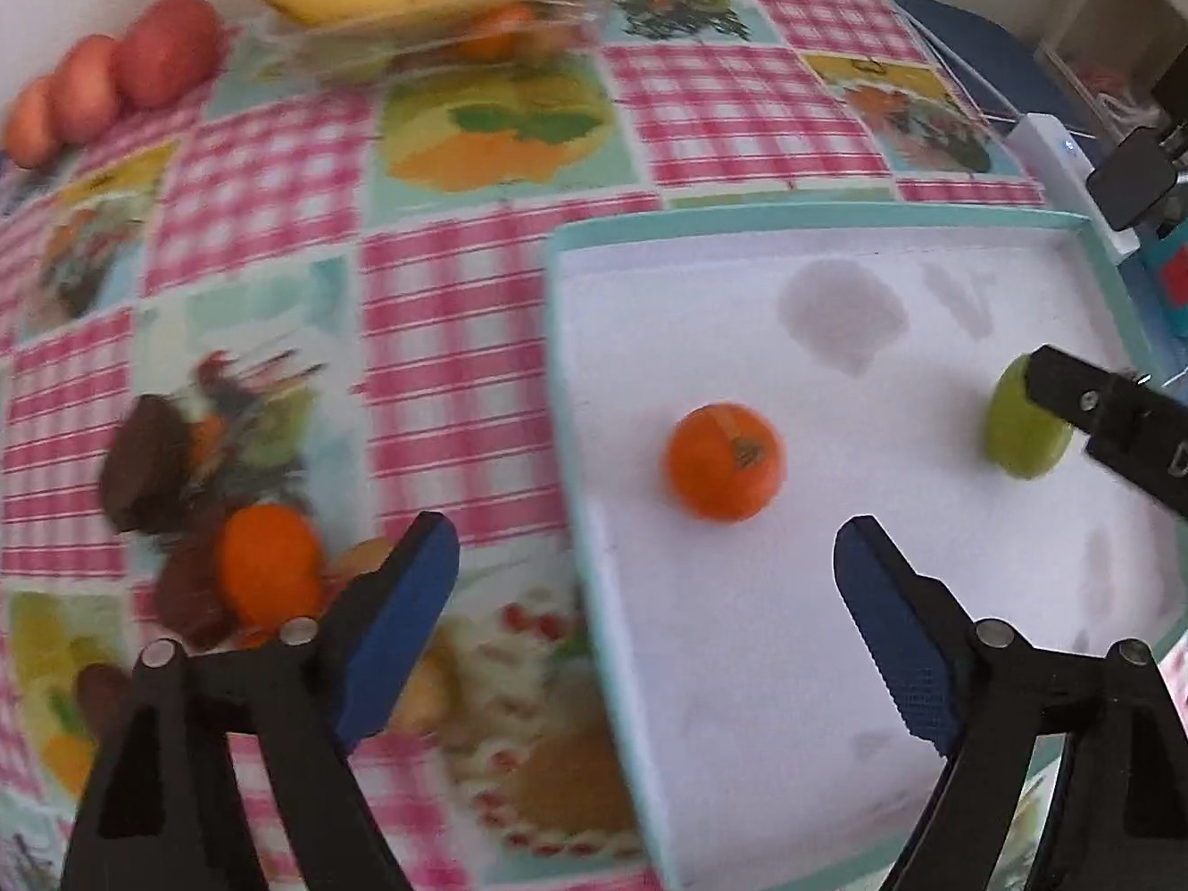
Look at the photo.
**how far away is the green apple from the camera in this shot**
6.5 inches

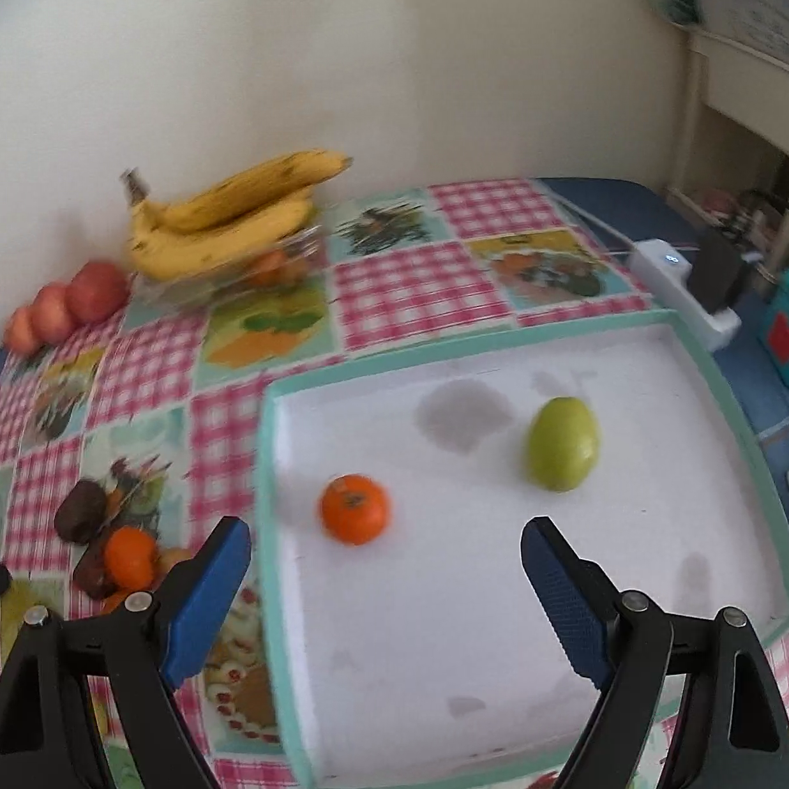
**how far away is the green apple from the camera in this shot**
7.0 inches

